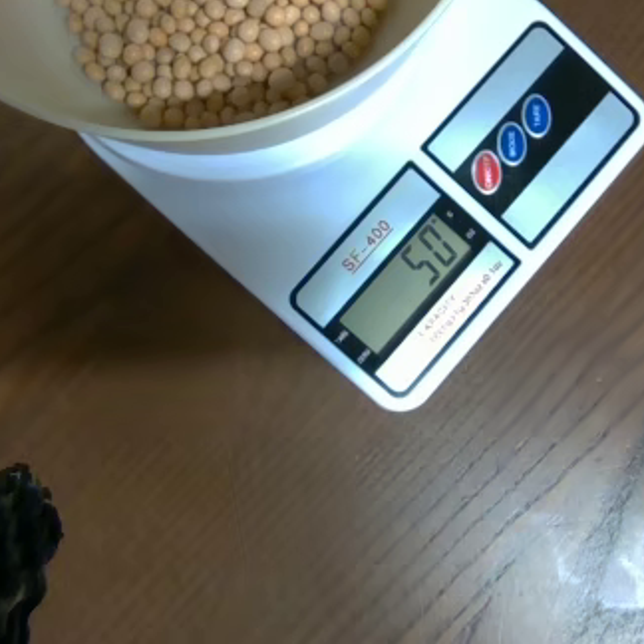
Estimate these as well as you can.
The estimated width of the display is 0.02 m.
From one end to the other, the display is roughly 0.05 m.
